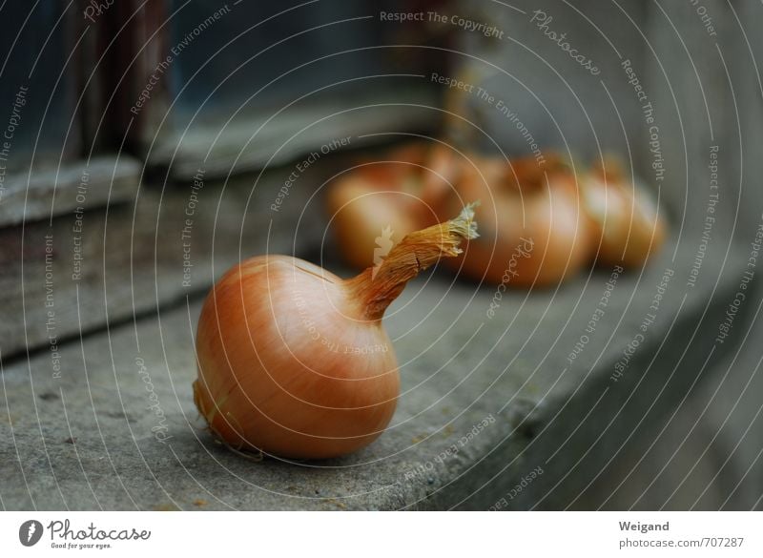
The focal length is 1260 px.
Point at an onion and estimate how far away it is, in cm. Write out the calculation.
Pixel: (308, 348)
Endpoints: (209, 426), (472, 217)
Size in the image = sqrt((472 - 209)**2 + (426 - 217)**2) = 336 px
True size ~ 11.0 cm
Depth = focal length * true size / size in the image = 1260 * 11.0 / 336 = 41.2 cm
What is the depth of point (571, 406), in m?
0.531
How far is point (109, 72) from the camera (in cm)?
54.5
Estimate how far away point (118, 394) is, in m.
0.487
